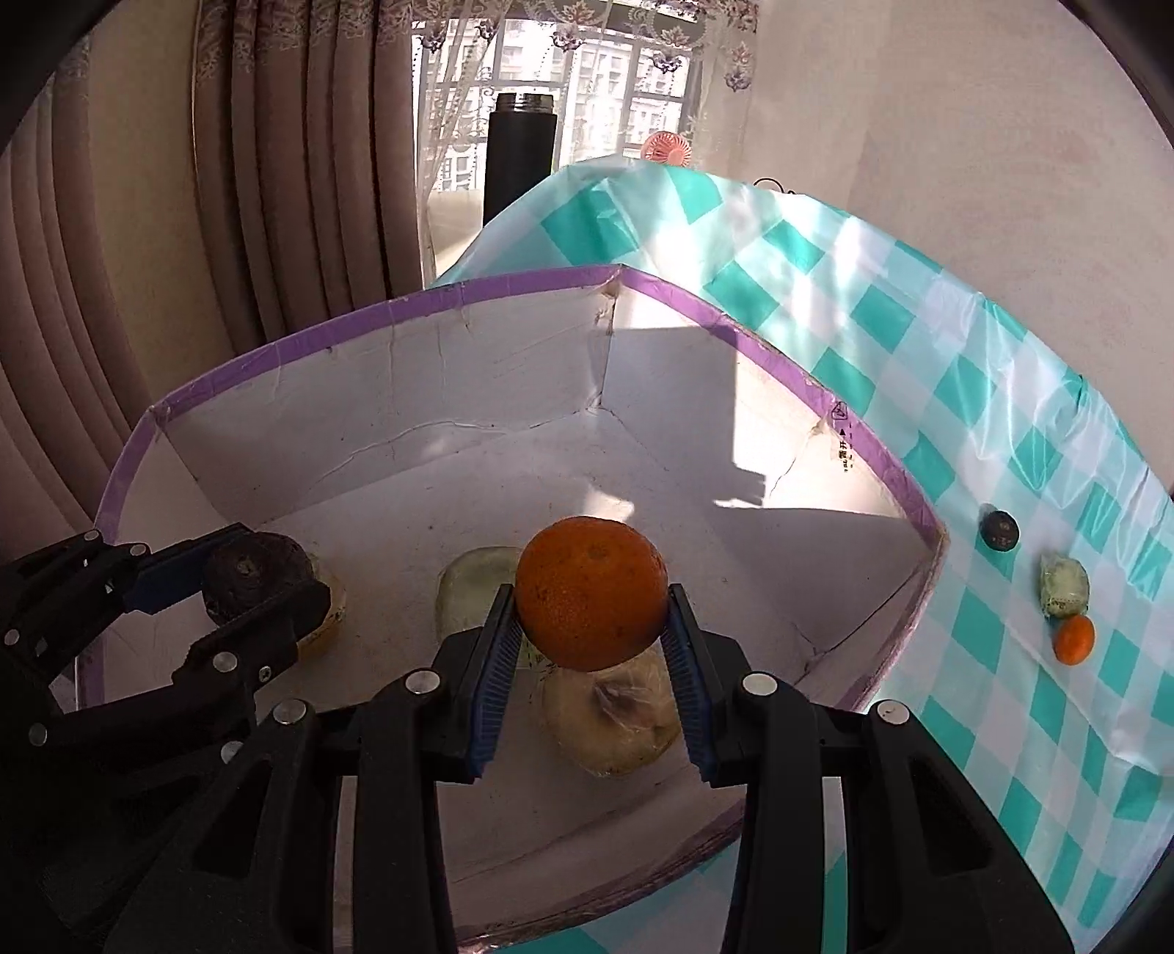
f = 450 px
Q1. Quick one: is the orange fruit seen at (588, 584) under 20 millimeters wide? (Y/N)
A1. N.

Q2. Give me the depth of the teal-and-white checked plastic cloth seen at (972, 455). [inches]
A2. 13 inches.

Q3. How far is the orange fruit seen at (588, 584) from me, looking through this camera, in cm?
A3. Looks like 10 centimeters.

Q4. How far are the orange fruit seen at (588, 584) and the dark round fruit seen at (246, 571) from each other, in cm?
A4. About 11 centimeters apart.

